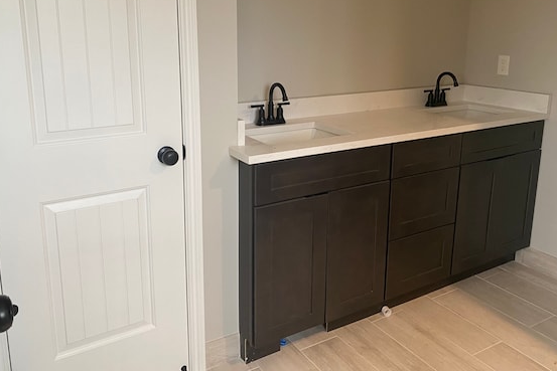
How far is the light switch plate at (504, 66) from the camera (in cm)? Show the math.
Opposite edges: (504, 55), (503, 75)
Real size ≈ 12.7 cm
Apparent size = √((504 - 503)² + (75 - 55)²) = 20 px
Focal length ≈ 490 px
Depth = focal length × real size / apparent size = 490 × 12.7 / 20 = 311.1 cm
